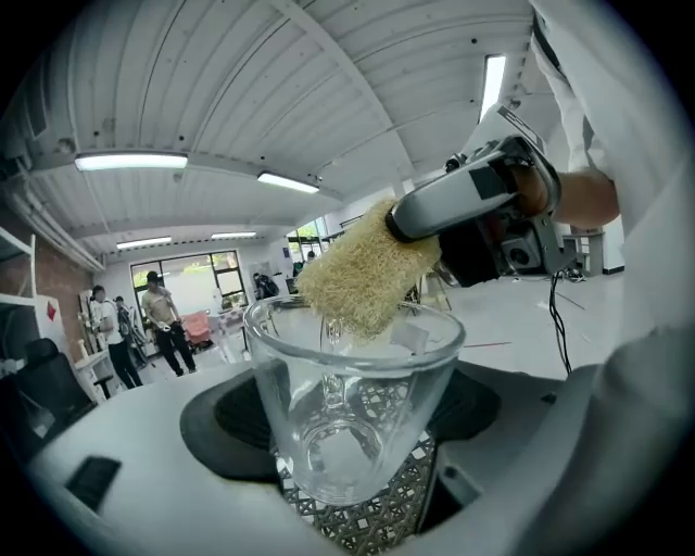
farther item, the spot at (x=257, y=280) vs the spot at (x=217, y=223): The spot at (x=257, y=280)
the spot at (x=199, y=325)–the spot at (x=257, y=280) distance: 2.34 meters
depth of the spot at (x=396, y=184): 3.28 meters
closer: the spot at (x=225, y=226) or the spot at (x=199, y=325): The spot at (x=199, y=325)
